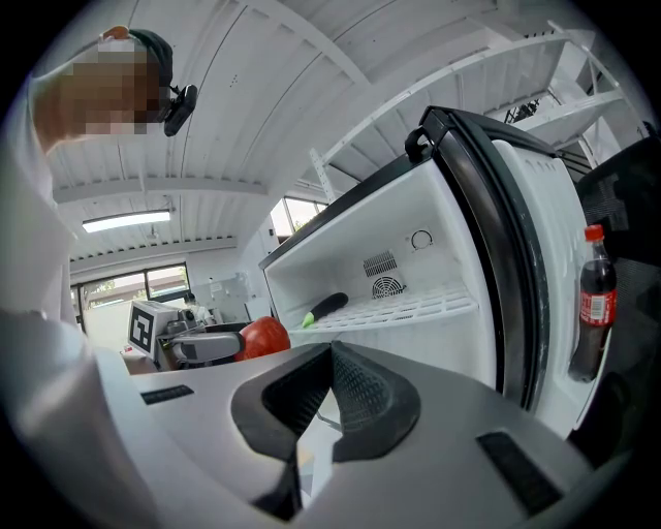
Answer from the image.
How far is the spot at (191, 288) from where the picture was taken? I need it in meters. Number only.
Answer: 2.26
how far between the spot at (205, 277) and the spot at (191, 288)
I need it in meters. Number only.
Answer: 0.47
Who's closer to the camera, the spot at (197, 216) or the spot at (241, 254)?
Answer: spot at (197, 216)
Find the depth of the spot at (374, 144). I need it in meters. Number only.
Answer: 0.82
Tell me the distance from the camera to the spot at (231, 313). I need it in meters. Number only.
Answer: 2.58
